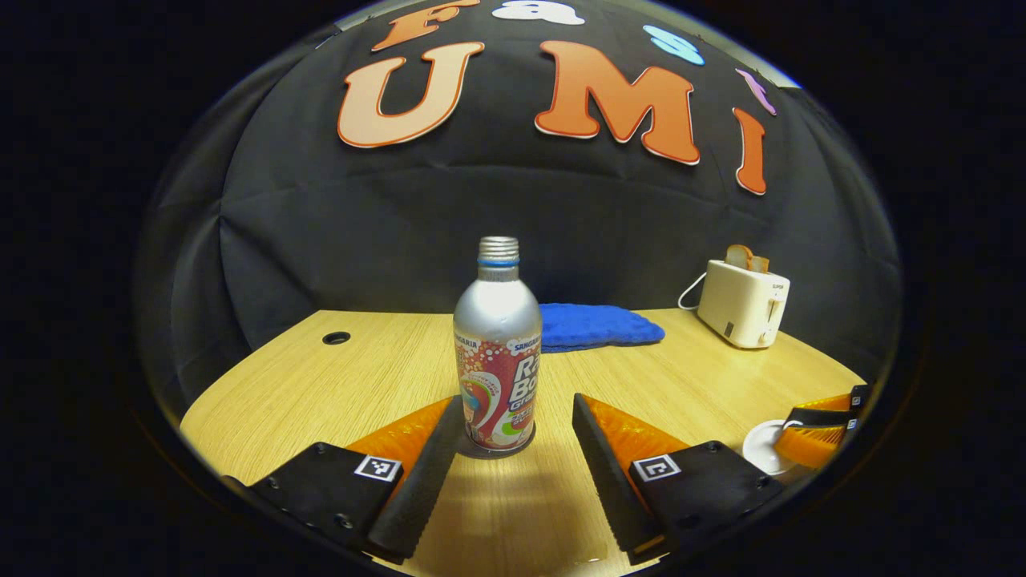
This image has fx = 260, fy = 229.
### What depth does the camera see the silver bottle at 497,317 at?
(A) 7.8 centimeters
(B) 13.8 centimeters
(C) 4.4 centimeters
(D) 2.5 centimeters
B

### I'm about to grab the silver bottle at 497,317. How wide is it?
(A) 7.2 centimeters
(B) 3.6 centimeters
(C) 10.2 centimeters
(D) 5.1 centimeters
D

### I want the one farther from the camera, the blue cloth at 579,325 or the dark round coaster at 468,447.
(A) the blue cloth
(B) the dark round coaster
A

